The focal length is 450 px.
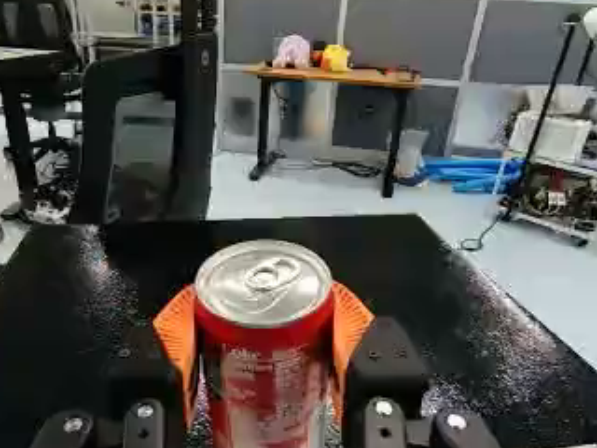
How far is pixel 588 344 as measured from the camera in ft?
5.761

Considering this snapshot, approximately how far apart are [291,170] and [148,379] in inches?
127.11

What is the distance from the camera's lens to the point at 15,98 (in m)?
2.023

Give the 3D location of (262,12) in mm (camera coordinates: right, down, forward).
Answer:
(-250, -1425, 3008)

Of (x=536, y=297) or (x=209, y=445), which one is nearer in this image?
(x=209, y=445)

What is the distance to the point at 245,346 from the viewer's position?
0.159 meters

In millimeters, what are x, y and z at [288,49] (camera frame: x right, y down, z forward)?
(-70, -1094, 2817)

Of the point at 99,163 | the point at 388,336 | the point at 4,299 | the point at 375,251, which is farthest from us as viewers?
the point at 99,163

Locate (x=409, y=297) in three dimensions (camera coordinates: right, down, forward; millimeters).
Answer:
(99, 67, 414)

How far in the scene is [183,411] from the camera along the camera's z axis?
0.463 feet

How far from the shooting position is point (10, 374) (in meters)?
0.283

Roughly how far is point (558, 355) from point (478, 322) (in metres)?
0.060

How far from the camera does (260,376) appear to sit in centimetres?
16.6

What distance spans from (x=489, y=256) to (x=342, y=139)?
147.8 cm

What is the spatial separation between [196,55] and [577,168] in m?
2.372

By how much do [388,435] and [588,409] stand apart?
260 millimetres

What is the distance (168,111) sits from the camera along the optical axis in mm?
679

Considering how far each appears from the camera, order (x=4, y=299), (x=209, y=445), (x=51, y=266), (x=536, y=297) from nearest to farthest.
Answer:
1. (x=209, y=445)
2. (x=4, y=299)
3. (x=51, y=266)
4. (x=536, y=297)

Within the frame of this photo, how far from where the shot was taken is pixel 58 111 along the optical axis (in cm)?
278.9

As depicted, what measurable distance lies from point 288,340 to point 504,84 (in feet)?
11.052

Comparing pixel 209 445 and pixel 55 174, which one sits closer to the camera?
pixel 209 445

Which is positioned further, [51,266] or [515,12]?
[515,12]

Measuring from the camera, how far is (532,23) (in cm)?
289.9
